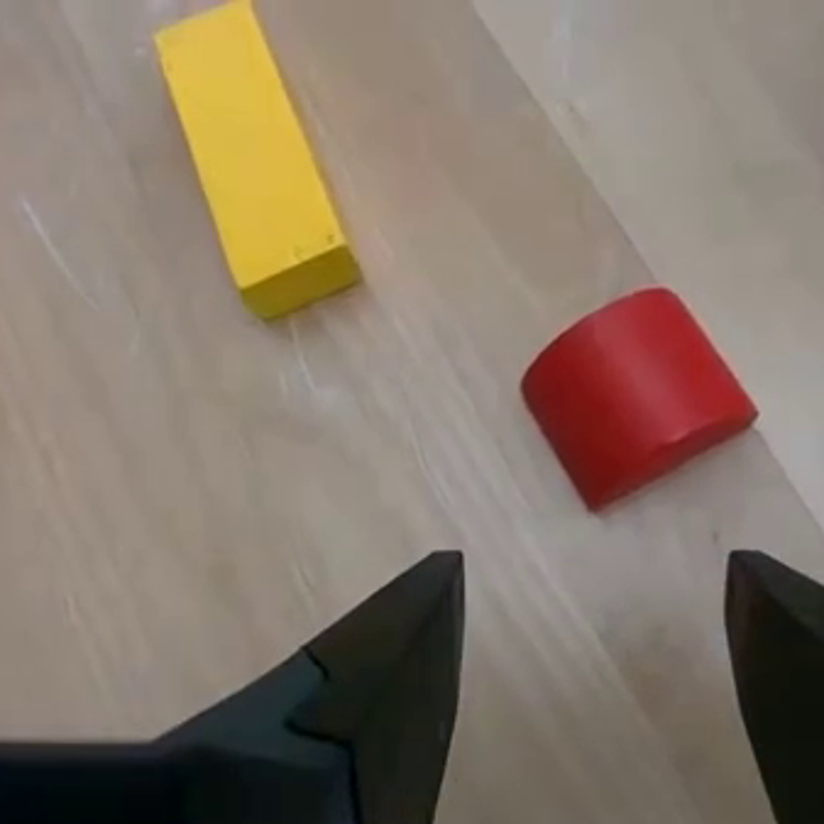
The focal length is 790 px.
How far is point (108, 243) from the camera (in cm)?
18.4
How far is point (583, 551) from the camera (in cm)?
15.4
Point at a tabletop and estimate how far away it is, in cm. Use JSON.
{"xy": [101, 490], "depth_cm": 16.6}
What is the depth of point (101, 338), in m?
0.177
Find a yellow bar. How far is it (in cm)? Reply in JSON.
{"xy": [255, 150], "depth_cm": 17.1}
